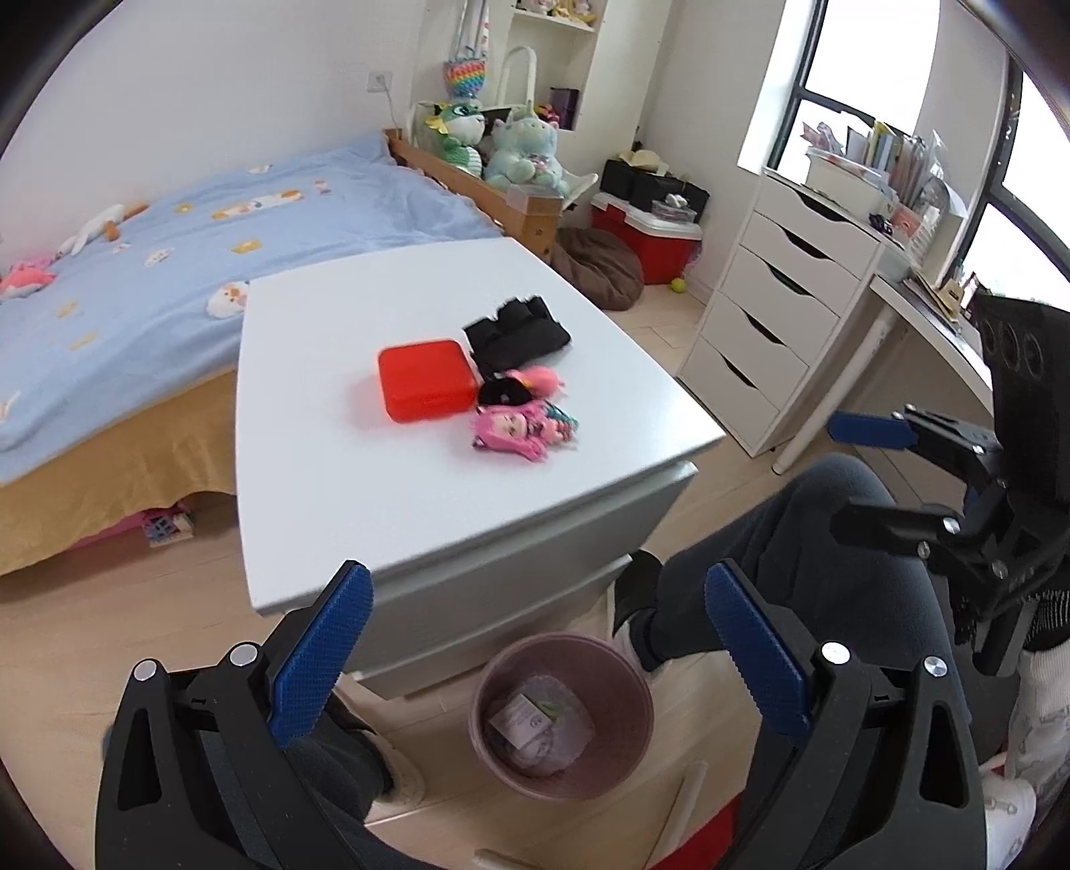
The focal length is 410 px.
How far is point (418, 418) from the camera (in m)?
0.262
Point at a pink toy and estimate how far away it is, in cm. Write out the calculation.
Pixel: (533, 427)
Opposite edges: (475, 430), (574, 430)
Size in pixels = 574 − 475 = 99 px
Actual size ≈ 6.2 cm
Depth = focal length × actual size ÷ size in pixels = 410 × 6.2 ÷ 99 = 25.7 cm
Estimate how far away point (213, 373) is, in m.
0.405
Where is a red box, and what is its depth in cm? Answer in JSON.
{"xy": [429, 379], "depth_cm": 26.3}
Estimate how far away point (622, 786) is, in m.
0.490
